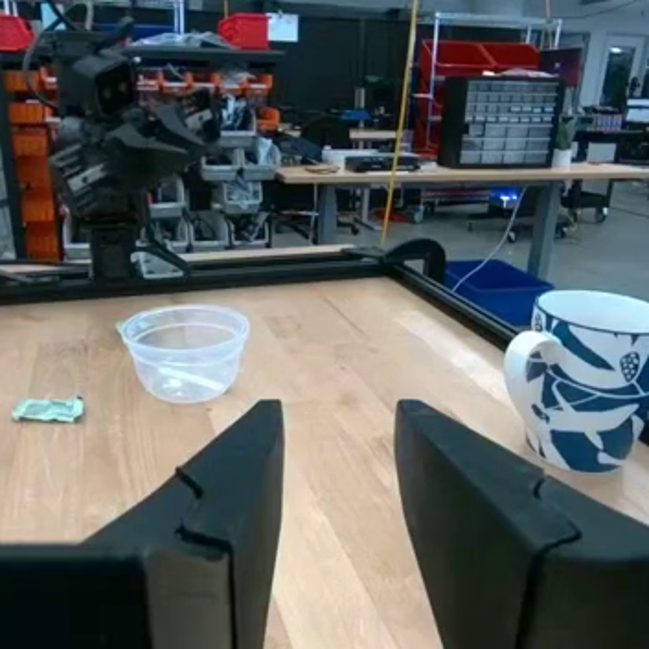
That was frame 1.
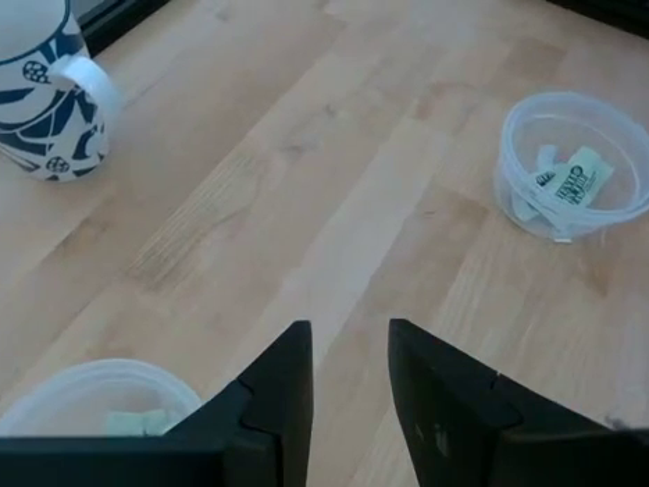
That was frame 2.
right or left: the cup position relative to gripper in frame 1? Right.
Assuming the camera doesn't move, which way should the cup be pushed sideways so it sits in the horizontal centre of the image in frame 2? Right.
